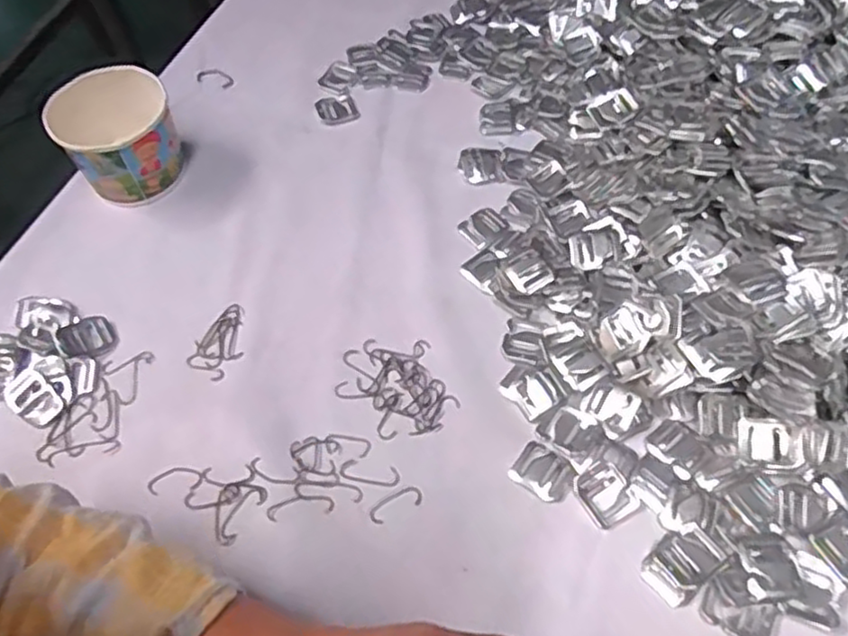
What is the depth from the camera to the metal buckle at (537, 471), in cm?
43.6
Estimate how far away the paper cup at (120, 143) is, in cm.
57.0
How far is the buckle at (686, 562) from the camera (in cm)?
39.7
